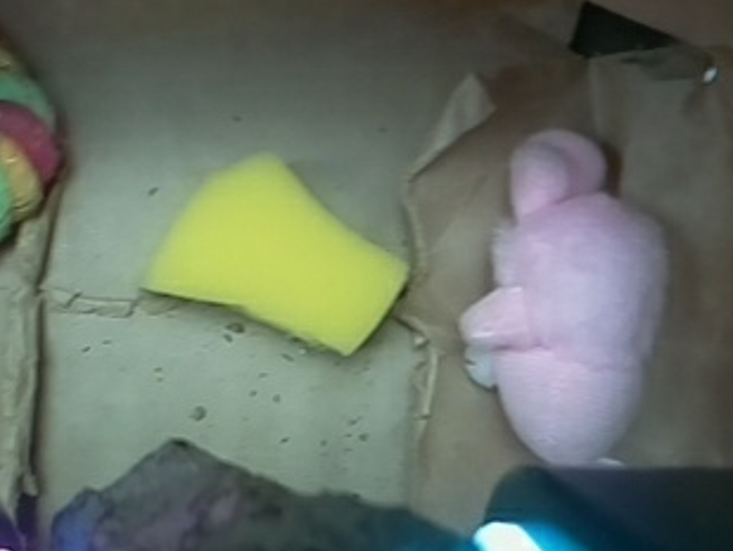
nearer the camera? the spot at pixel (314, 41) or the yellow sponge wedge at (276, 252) the yellow sponge wedge at (276, 252)
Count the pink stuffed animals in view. One
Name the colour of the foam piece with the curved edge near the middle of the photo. Bright yellow
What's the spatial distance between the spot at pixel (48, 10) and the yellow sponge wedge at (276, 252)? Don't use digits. ten centimetres
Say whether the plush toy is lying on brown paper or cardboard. Yes, the plush toy is lying on a brown, papery surface.
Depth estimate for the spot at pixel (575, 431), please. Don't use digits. twenty centimetres
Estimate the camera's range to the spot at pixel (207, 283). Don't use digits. twenty centimetres
